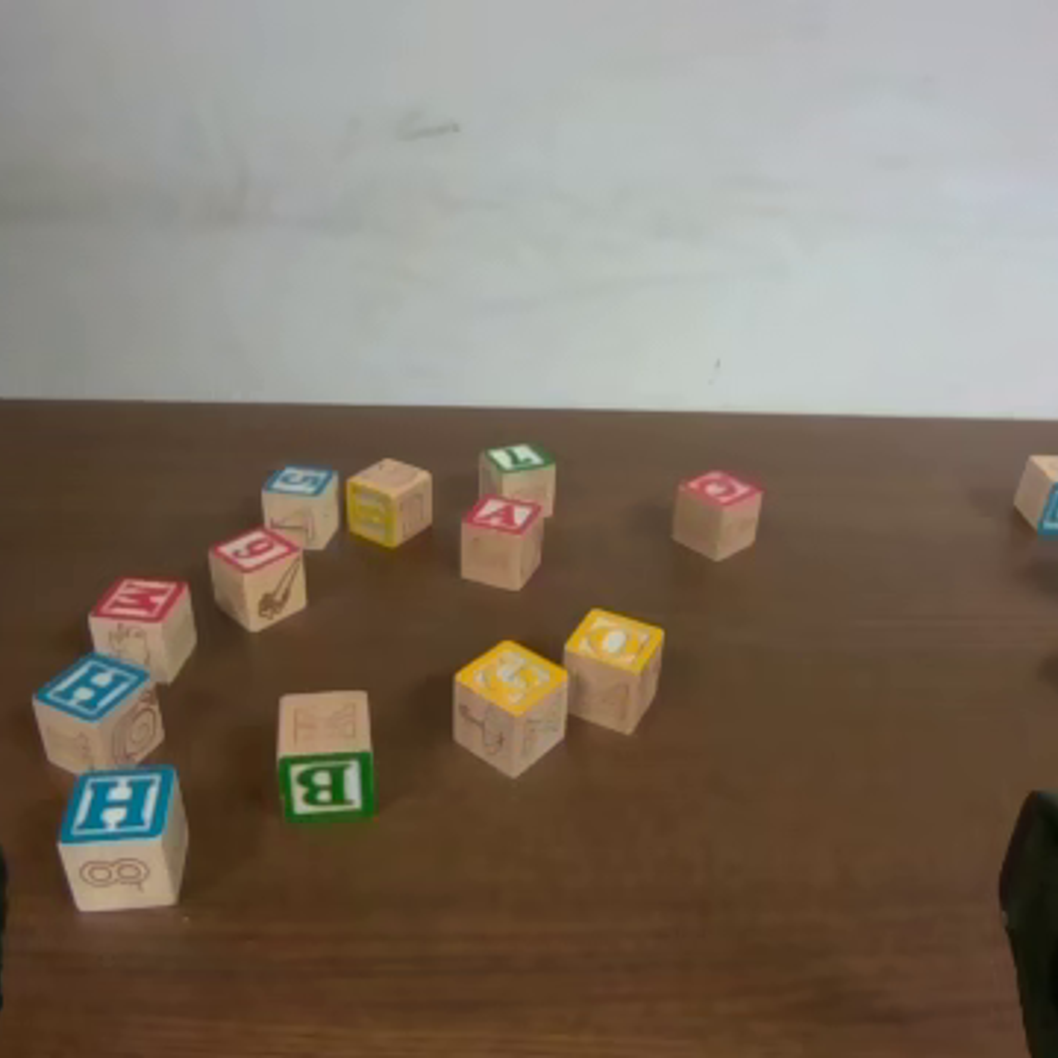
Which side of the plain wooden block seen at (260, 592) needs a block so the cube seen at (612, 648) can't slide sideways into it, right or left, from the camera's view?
right
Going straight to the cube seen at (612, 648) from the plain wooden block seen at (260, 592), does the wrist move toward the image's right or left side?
right
